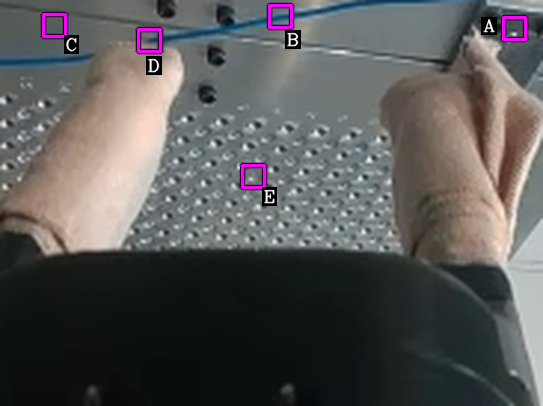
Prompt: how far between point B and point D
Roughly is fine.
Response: Point B and point D are 69 millimetres apart.

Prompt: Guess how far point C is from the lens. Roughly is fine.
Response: Looking through the camera, point C is about 464 millimetres away.

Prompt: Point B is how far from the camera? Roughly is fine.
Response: The distance from the camera to point B comes out to 465 millimetres.

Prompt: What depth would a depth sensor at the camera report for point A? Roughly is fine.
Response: The distance from the camera to point A is 473 millimetres.

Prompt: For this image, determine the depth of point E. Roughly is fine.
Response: From where the picture was taken, point E is about 578 millimetres away.

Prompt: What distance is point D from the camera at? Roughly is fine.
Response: The scene depth at point D is 471 millimetres.

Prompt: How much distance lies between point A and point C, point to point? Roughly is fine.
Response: The real-world distance between point A and point C is approximately 241 millimetres.

